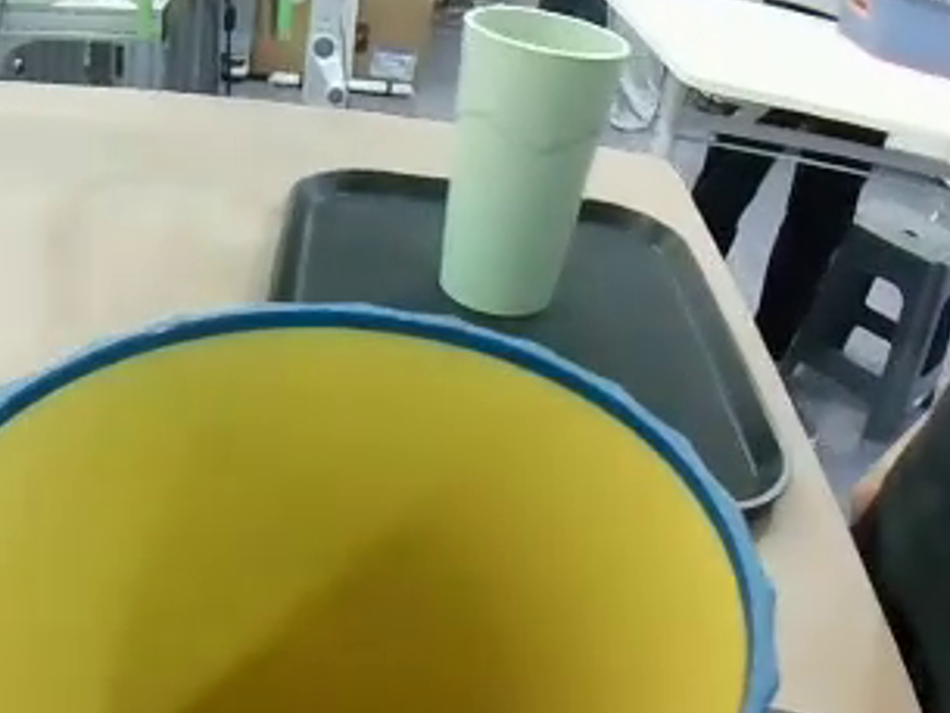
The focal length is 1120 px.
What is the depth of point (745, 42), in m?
1.337
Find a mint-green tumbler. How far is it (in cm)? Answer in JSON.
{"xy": [540, 73], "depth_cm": 53.2}
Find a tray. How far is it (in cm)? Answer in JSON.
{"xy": [636, 319], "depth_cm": 64.5}
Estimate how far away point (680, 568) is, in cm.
11.1
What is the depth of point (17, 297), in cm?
59.9
